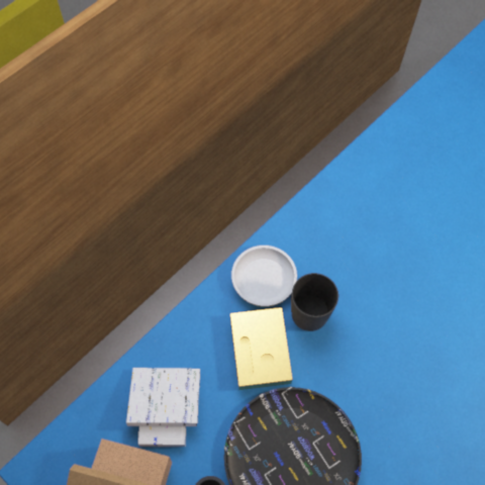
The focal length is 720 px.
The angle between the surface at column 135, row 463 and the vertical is 90°.
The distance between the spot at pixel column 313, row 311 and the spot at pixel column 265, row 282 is 9.5 cm.
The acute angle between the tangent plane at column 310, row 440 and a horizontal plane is 0°.
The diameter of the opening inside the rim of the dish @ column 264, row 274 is 9.9 cm.
